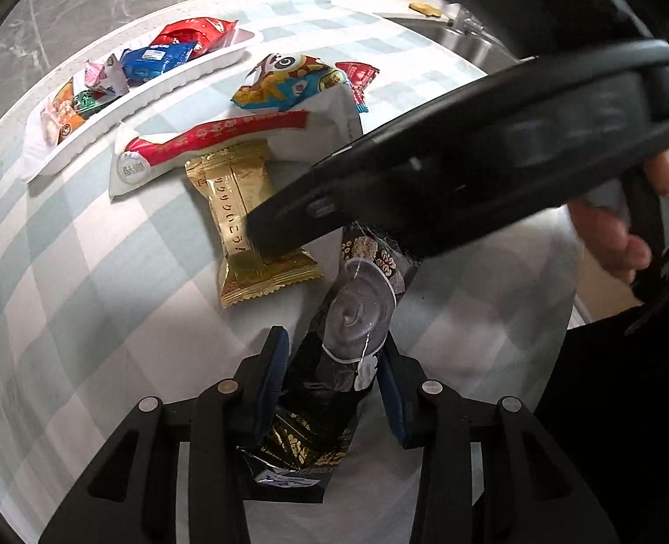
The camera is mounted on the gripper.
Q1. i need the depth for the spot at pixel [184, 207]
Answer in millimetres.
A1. The depth is 152 mm.

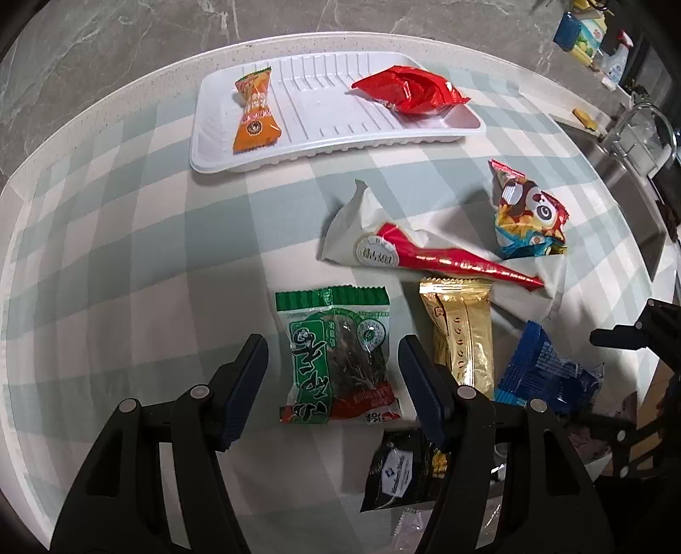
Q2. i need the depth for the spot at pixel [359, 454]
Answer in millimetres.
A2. The depth is 135 mm.

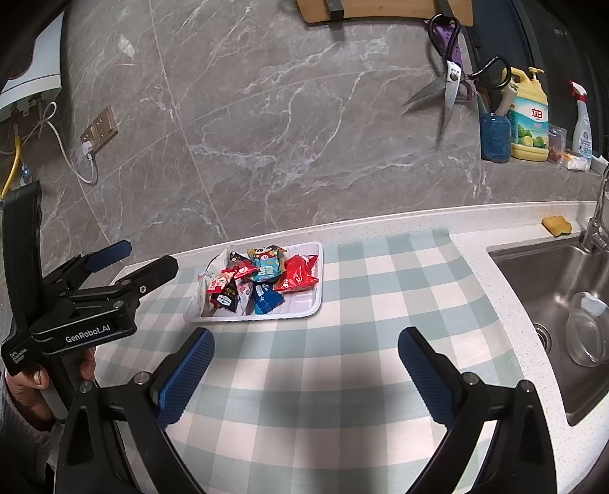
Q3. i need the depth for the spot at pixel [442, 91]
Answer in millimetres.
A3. The depth is 275 mm.

